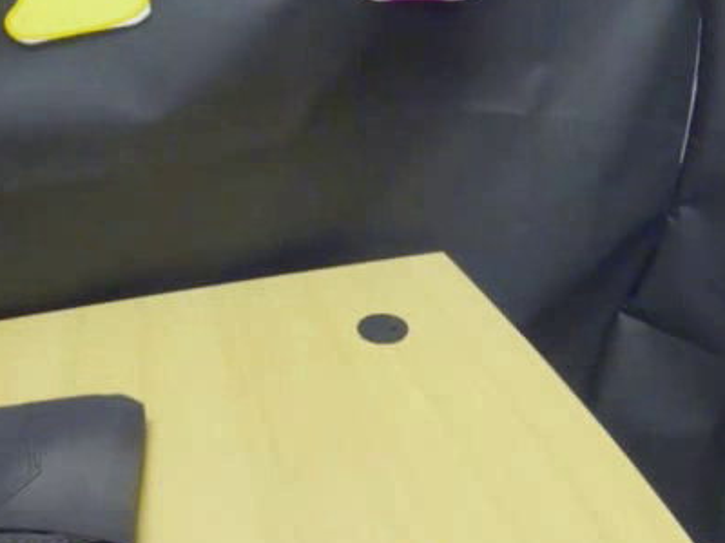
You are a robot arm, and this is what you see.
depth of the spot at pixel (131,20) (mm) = 526
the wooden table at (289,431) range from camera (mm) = 493
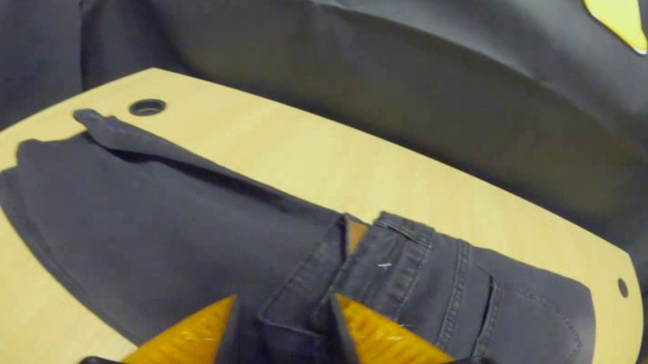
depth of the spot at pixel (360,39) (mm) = 377
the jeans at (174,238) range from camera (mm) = 181
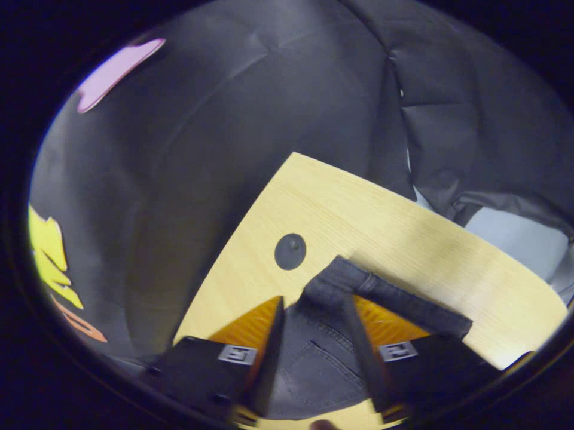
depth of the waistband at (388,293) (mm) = 155
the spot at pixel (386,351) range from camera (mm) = 54
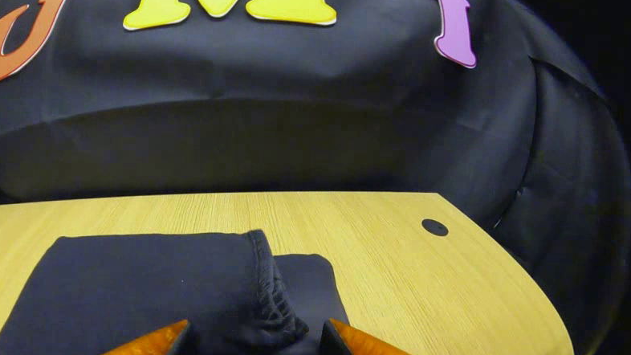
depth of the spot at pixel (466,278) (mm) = 282
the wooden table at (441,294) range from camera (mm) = 249
